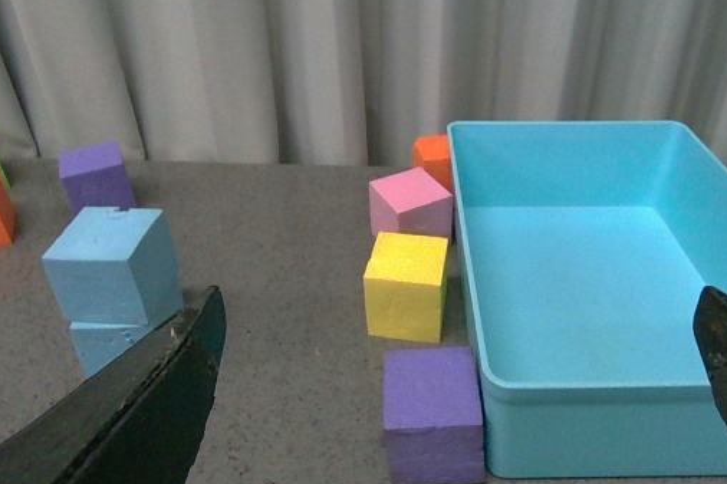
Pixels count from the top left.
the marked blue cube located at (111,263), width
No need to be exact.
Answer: about 4 in
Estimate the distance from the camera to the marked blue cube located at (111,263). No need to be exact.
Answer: about 15 in
